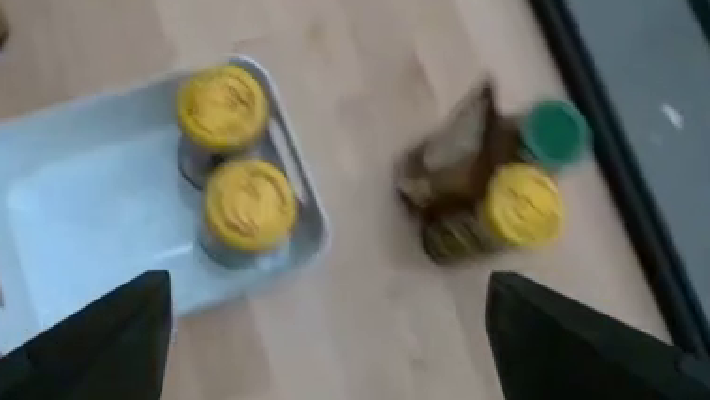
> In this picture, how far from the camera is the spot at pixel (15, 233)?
The spot at pixel (15, 233) sits about 38.1 centimeters away.
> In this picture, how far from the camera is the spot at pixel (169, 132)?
The spot at pixel (169, 132) sits about 42.3 centimeters away.
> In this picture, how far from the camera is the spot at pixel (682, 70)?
The spot at pixel (682, 70) sits about 162.4 centimeters away.
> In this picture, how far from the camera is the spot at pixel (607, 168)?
The spot at pixel (607, 168) sits about 50.7 centimeters away.
